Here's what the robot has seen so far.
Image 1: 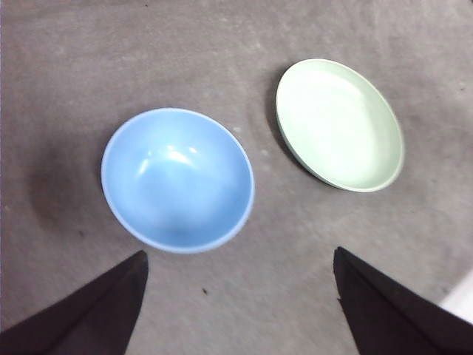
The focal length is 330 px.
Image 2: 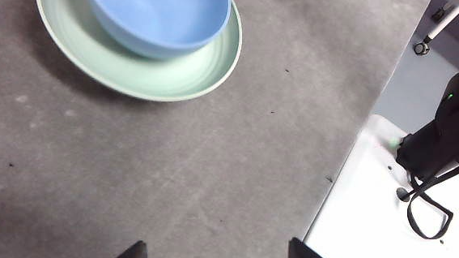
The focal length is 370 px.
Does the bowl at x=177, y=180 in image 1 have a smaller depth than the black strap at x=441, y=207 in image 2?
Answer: Yes.
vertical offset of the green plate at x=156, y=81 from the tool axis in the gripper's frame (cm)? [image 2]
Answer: Up 1.2 cm.
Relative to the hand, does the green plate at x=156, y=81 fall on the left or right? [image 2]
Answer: Left.
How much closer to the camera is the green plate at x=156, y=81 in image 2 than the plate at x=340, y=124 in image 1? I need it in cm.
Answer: 7.4 cm.
